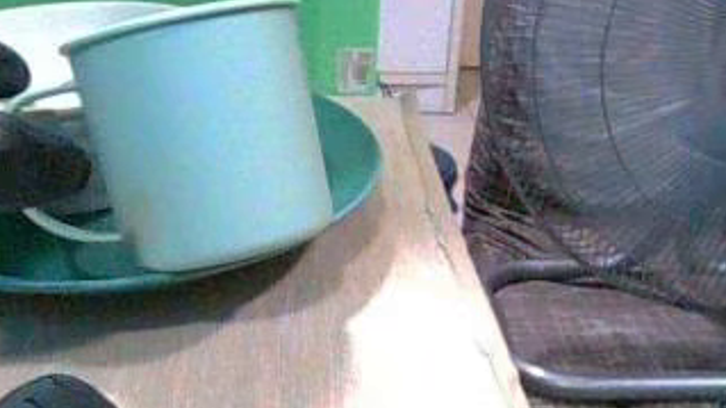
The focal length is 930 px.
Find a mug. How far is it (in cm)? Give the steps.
Pixel: (192, 92)
Endpoints: (148, 17), (190, 266)
Size in the image = sqrt((190 - 148)^2 + (266 - 17)^2) = 253 px
Real size: about 7.6 cm
Depth = focal length * real size / size in the image = 930 * 7.6 / 253 = 27.9 cm
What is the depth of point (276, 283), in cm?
36.9
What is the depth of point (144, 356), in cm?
32.6
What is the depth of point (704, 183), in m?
0.70
